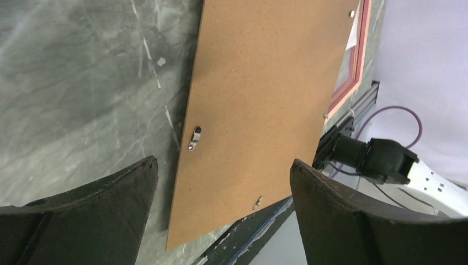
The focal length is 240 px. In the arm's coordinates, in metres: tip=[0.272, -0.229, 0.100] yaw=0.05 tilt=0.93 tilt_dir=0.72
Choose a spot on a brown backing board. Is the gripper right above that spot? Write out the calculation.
Brown backing board: at (272, 42)
Going straight down, the gripper lands at: (151, 127)
Error right in the image: about 0.136 m
Error up in the image: about 0.071 m
Image right, in the arm's axes = (cos(yaw), sin(yaw)) = (cos(0.05), sin(0.05)) = (0.999, 0.050)
Image up, in the arm's axes = (-sin(yaw), cos(yaw)) = (-0.050, 0.999)
Move = error right * image right + error up * image up = 0.136 * (0.999, 0.050) + 0.071 * (-0.050, 0.999) = (0.132, 0.078) m
Goal = tip + move = (0.272, -0.229) + (0.132, 0.078) = (0.404, -0.151) m
Length of the move = sqrt(0.132^2 + 0.078^2) = 0.153 m
Lined up (within 0.02 m)? 0.153 >= 0.02, so no
